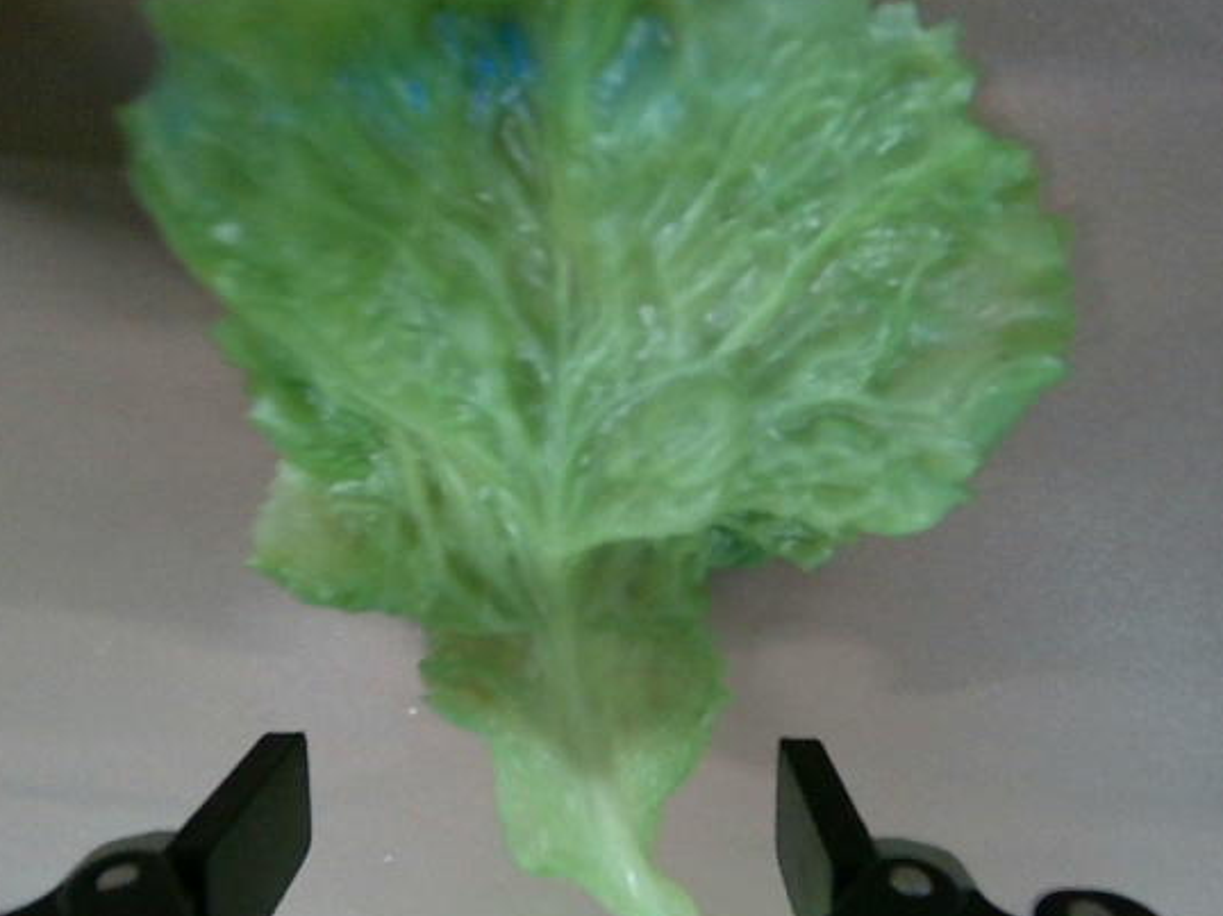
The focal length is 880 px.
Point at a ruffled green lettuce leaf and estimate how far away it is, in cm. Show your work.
Location: (603, 330)
Endpoints: (160, 66), (877, 535)
Size in the image = √((877 - 160)² + (535 - 66)²) = 857 px
True size ≈ 10.6 cm
Depth = focal length · true size / size in the image = 880 · 10.6 / 857 = 10.9 cm
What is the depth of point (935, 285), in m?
0.110
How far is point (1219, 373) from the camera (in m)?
0.124
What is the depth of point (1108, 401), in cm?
12.9
